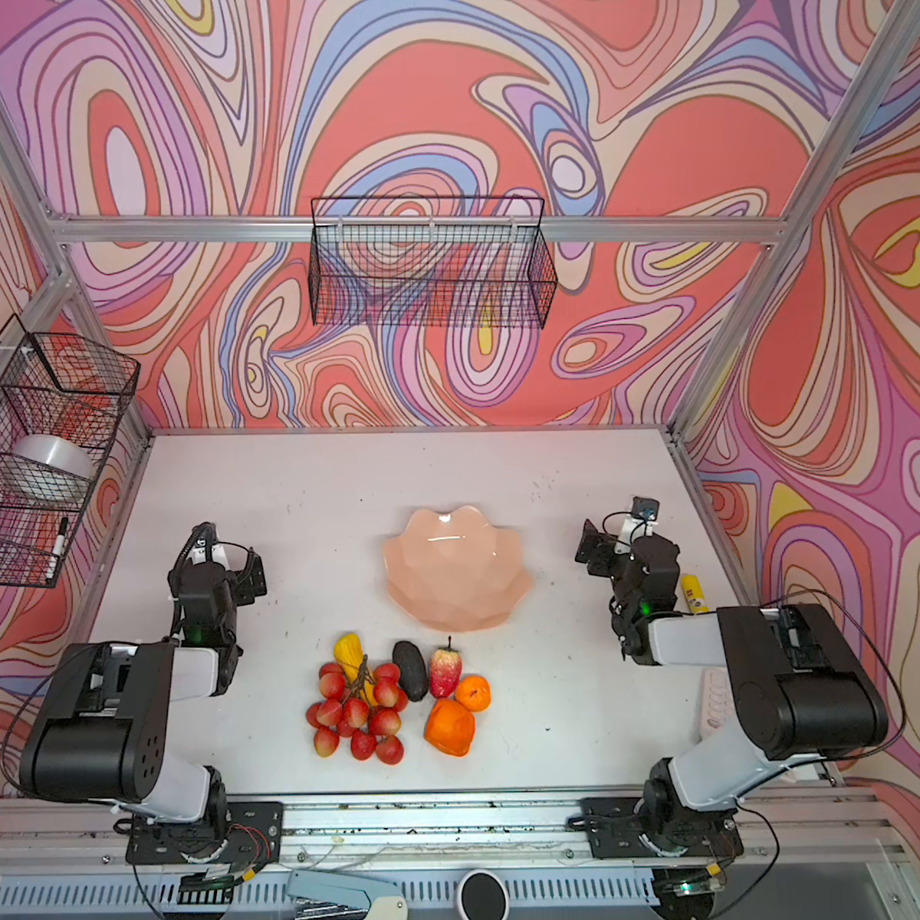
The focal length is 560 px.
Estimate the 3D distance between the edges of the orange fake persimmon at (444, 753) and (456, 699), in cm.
7.2
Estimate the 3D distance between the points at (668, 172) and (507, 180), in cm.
25.3
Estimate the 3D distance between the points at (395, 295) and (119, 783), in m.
0.873
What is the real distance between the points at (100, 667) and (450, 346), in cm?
85.5
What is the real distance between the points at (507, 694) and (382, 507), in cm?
41.4
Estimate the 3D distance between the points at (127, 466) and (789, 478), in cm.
126.8
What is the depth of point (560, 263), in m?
1.003
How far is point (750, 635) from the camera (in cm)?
50.7
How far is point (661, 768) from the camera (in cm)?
68.3
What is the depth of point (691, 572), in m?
1.007
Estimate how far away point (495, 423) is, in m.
1.272
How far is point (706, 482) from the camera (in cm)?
119.7
